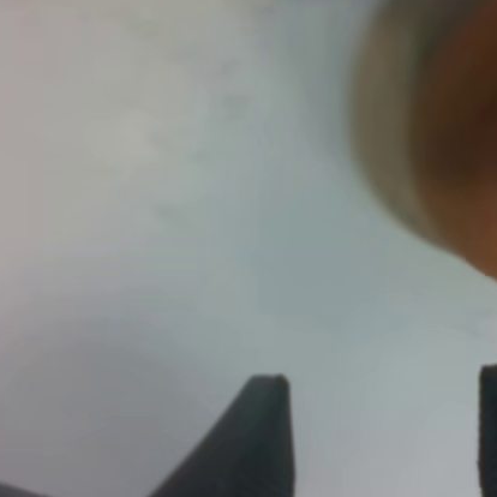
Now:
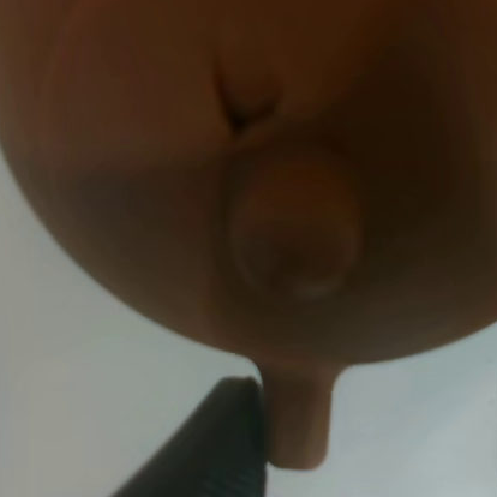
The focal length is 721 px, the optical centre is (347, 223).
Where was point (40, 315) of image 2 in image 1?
[330, 348]
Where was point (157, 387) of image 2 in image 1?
[403, 403]
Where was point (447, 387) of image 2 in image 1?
out of view
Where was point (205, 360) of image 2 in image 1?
[437, 378]
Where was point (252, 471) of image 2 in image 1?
on the gripper
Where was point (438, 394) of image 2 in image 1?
out of view
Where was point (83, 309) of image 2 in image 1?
[359, 341]
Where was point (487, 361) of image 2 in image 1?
out of view
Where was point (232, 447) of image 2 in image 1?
on the gripper
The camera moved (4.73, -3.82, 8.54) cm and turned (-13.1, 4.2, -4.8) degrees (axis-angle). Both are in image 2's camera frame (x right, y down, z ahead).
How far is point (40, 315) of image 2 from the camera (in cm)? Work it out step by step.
Match in image 1: (330, 348)
Lens distortion: small
Without the rotation = (330, 348) rotated by (13.1, -4.2, 4.8) degrees = (274, 178)
Shift in x = 274 - 40 = 234 px
Pixels from centre = 274 - 347 = -73 px
Depth = (focal length · move right - pixels from centre · move ahead) / shift = (721 · 4.73 - (-73) · 8.54) / 234 = (3410.33 - (-623.42)) / 234 = 4033.75 / 234 = 17.2 cm
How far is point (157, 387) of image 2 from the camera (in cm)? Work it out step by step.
Match in image 1: (403, 403)
Lens distortion: small
Without the rotation = (403, 403) rotated by (13.1, -4.2, 4.8) degrees = (341, 236)
Shift in x = 341 - 157 = 184 px
Pixels from centre = 341 - 347 = -6 px
Depth = (focal length · move right - pixels from centre · move ahead) / shift = (721 · 4.73 - (-6) · 8.54) / 184 = (3410.33 - (-51.24)) / 184 = 3461.57 / 184 = 18.8 cm
